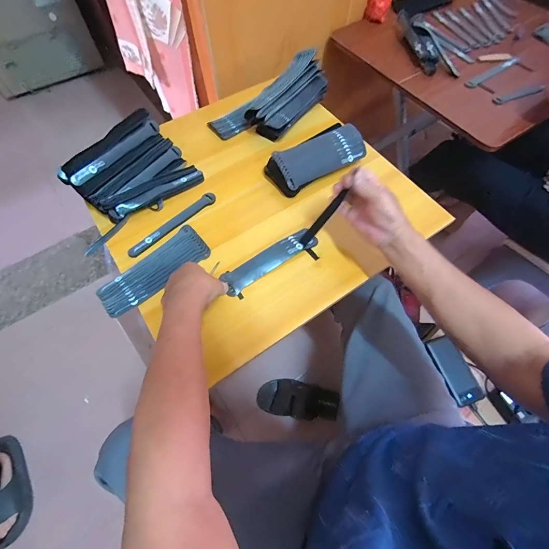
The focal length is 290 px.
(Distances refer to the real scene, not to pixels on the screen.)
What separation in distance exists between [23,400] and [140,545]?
1037mm

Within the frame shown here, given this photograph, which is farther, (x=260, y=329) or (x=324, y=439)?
(x=324, y=439)

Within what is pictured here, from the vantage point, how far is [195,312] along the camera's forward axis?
38.1 centimetres

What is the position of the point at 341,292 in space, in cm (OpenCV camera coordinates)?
(11.9, 3.3, 52.0)

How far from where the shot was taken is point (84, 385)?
3.510 feet

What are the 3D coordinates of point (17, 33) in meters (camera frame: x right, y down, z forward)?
(-1.172, -1.099, 1.330)

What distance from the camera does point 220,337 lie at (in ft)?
1.558

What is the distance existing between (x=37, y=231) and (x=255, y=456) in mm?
2092

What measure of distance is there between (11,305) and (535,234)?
1628 mm

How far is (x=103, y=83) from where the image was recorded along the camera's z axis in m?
1.577

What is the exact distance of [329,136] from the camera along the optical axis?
619mm

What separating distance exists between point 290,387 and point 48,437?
779 mm

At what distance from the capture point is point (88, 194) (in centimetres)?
54.1

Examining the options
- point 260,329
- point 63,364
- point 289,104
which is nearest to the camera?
point 260,329

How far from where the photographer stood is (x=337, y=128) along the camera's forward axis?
0.626 metres

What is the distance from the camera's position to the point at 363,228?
1.525 ft

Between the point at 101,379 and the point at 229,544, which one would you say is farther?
the point at 101,379

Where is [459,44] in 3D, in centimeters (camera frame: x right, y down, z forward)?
(50.0, -62.0, 78.8)

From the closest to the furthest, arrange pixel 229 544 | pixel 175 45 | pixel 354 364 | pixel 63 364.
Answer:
pixel 229 544 < pixel 354 364 < pixel 175 45 < pixel 63 364

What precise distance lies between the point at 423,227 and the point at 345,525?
55.7cm

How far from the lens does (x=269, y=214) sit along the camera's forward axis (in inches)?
25.05

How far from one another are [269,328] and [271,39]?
2.468 feet
